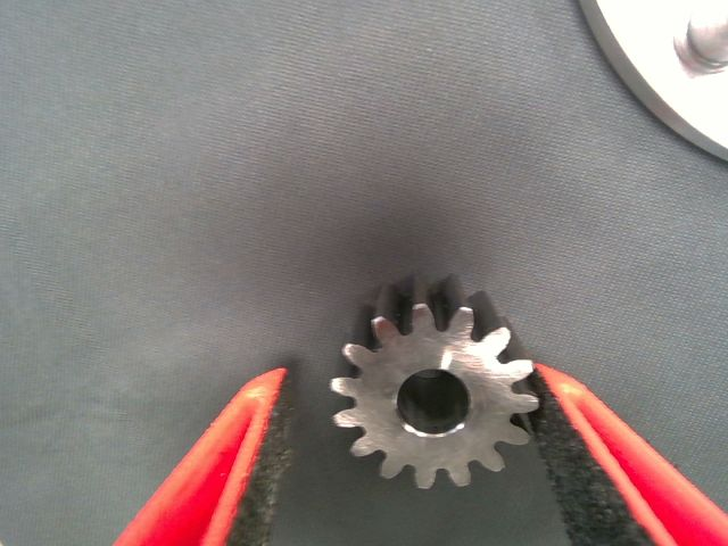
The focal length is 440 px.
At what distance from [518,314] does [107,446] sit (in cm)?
12.0

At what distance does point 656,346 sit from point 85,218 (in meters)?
0.143

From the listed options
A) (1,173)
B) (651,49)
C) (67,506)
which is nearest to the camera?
(651,49)

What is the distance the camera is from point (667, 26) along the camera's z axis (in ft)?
0.280

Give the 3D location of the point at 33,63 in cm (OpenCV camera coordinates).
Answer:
(-7.7, -5.0, 9.9)

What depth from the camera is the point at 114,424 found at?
0.403 ft

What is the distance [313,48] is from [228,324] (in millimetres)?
69

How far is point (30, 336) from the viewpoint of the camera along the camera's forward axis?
0.118 metres

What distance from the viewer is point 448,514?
0.395 feet

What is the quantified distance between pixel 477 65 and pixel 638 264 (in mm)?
58

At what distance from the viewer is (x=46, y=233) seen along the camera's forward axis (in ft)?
0.360

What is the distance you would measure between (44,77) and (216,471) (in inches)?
3.83

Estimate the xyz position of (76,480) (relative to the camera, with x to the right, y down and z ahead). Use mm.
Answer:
(-86, 59, 128)

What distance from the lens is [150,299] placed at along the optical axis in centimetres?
11.2

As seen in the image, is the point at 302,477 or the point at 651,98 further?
the point at 302,477

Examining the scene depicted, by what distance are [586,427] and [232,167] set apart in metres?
0.090

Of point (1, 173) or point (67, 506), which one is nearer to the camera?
point (1, 173)

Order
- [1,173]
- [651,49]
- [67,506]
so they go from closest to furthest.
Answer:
[651,49] → [1,173] → [67,506]

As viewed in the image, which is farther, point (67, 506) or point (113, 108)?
point (67, 506)

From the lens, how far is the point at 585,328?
0.105m

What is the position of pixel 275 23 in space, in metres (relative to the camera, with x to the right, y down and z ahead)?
(-0.020, -0.056, 0.094)

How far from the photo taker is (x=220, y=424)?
7.6 centimetres

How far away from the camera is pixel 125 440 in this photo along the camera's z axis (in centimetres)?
12.4
